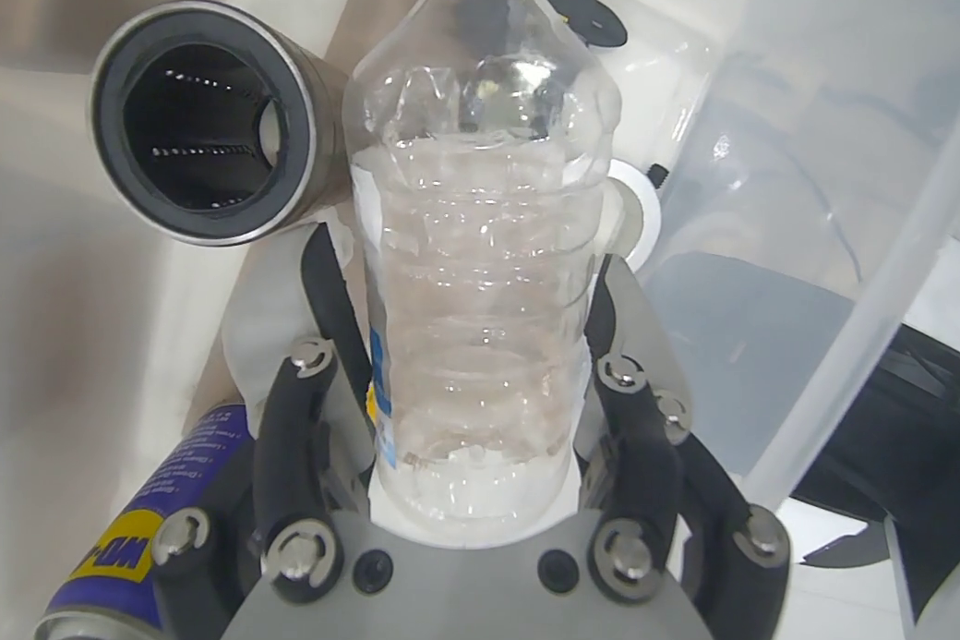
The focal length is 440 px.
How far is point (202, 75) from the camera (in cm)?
10.0
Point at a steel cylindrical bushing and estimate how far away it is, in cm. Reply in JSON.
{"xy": [207, 120], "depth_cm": 11.0}
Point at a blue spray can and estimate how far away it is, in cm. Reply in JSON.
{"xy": [133, 547], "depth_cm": 11.8}
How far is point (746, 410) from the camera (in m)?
0.110
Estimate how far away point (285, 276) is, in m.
0.104
